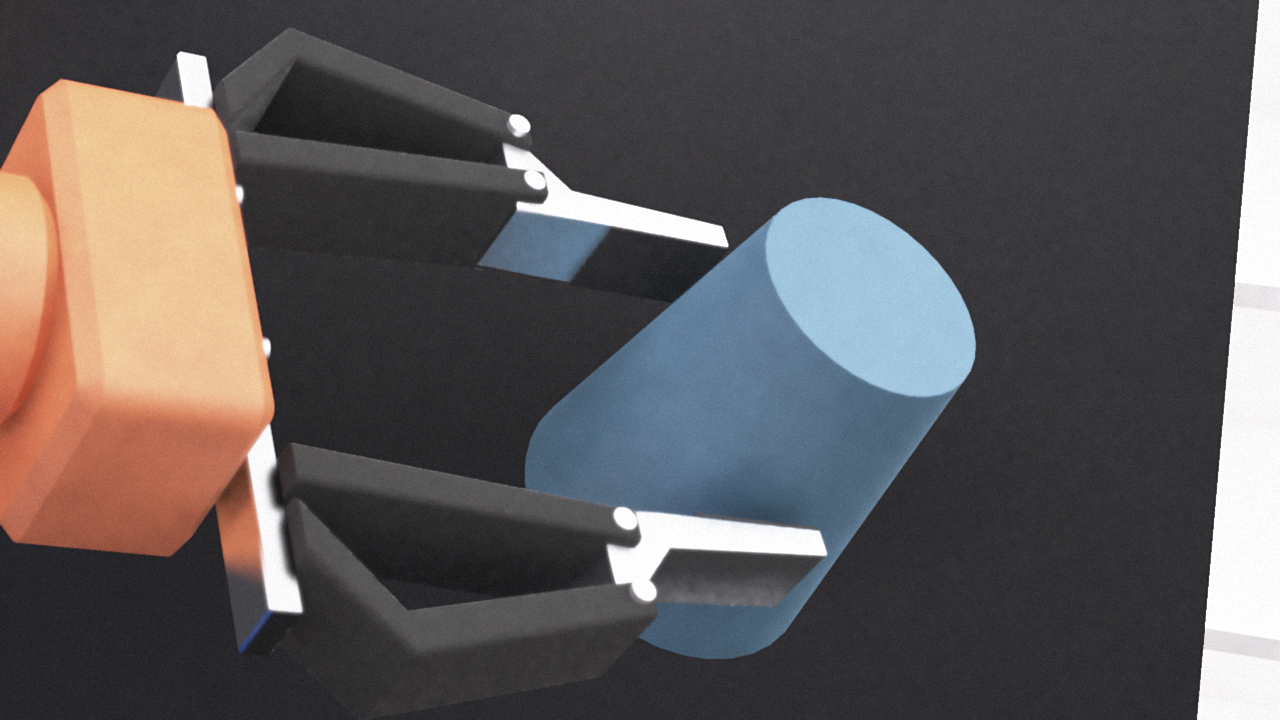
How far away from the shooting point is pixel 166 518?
1.362 feet

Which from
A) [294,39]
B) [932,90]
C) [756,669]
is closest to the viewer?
[294,39]

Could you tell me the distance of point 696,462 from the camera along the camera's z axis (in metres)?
0.47

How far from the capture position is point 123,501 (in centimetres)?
40.8

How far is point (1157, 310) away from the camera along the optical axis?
795 mm

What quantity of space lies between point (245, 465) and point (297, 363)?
0.28m

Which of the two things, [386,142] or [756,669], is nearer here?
[386,142]

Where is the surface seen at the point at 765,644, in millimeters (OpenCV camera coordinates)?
(26, 60, 513)

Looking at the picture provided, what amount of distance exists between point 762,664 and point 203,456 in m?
0.42

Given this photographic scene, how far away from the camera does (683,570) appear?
45.5 cm

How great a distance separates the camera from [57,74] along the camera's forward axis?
0.64 metres

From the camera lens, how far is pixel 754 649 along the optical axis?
1.675 feet

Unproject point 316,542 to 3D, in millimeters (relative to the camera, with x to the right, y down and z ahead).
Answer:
(-53, 30, 402)

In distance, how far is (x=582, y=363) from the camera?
72.7cm

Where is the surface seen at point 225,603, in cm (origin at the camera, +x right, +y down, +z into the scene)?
(-12.1, 7.1, 71.8)

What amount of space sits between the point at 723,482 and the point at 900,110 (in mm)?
280

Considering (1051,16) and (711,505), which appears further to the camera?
(1051,16)

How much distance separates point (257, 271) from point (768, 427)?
25.2 centimetres

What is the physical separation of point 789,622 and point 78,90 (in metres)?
0.19

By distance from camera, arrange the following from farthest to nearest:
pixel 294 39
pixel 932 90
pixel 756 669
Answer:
1. pixel 756 669
2. pixel 932 90
3. pixel 294 39

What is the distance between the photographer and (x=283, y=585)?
0.40 meters

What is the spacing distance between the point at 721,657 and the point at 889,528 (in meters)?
0.29
